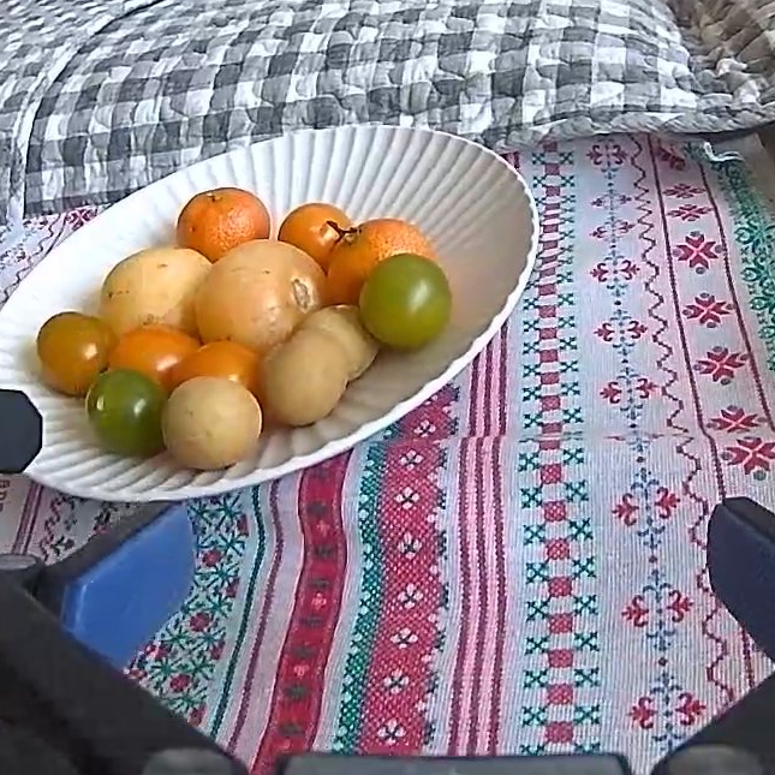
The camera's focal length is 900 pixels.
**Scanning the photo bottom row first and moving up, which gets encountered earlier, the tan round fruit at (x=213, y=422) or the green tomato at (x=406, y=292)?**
the tan round fruit

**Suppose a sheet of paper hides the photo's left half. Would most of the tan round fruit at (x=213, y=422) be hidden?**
yes

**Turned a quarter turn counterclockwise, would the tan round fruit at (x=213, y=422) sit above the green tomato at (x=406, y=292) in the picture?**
no

